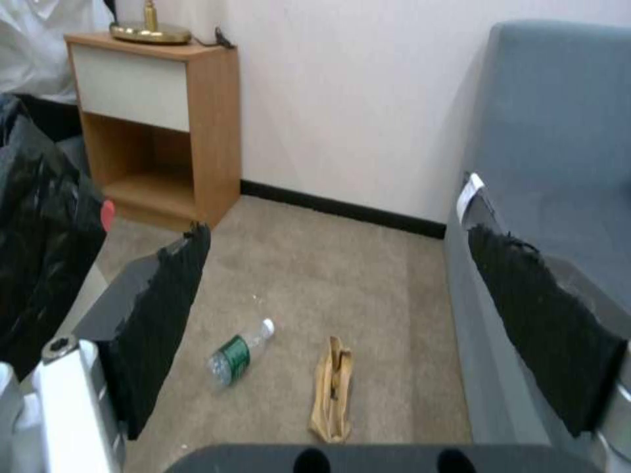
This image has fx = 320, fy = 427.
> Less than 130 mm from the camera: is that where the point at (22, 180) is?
no
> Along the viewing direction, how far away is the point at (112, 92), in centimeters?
95.3 cm
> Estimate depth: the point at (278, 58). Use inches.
45.6 in
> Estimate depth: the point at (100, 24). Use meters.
1.141 m
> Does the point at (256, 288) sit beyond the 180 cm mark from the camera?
no
